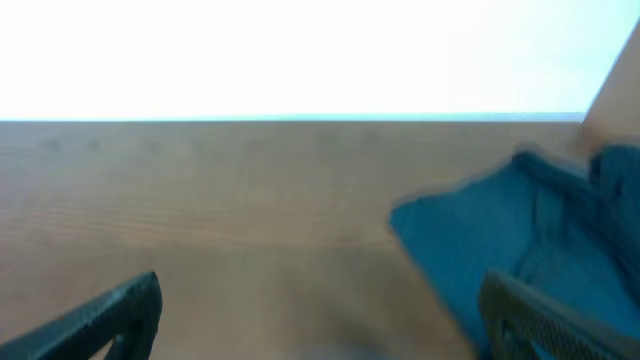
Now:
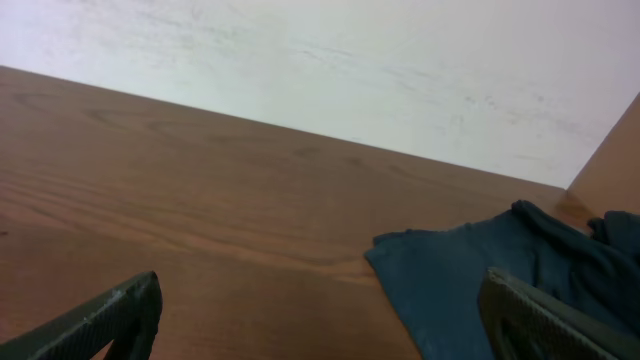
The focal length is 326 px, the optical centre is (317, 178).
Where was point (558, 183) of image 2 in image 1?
[571, 118]
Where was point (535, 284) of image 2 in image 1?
[533, 225]
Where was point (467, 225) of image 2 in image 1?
[473, 183]
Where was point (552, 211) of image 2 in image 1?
[563, 150]
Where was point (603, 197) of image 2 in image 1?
[615, 125]
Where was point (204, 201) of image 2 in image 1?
[251, 204]
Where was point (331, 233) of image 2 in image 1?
[356, 211]
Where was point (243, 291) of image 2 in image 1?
[295, 270]
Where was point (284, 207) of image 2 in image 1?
[314, 196]
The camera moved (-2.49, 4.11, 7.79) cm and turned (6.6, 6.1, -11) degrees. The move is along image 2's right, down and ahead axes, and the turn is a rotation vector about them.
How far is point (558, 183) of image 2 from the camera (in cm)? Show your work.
Same point in image 1: (571, 118)
Lens distortion: small
Corrected for the turn = (571, 118) rotated by (-6.6, -6.1, 11) degrees = (521, 201)
Parallax in x = 521 - 558 = -37 px
Pixels from centre = 521 - 317 = 204 px
Depth = (focal length · move right - pixels from centre · move ahead) / parallax = (326 · (-2.49) - 204 · 7.79) / (-37) = (-811.74 - 1589.16) / (-37) = -2400.9 / (-37) = 64.9 cm
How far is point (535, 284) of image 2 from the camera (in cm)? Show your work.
Same point in image 1: (533, 225)
Lens distortion: small
Corrected for the turn = (533, 225) rotated by (-6.6, -6.1, 11) degrees = (476, 296)
Parallax in x = 476 - 535 = -59 px
Pixels from centre = 476 - 317 = 159 px
Depth = (focal length · move right - pixels from centre · move ahead) / parallax = (326 · (-2.49) - 159 · 7.79) / (-59) = (-811.74 - 1238.61) / (-59) = -2050.35 / (-59) = 34.8 cm
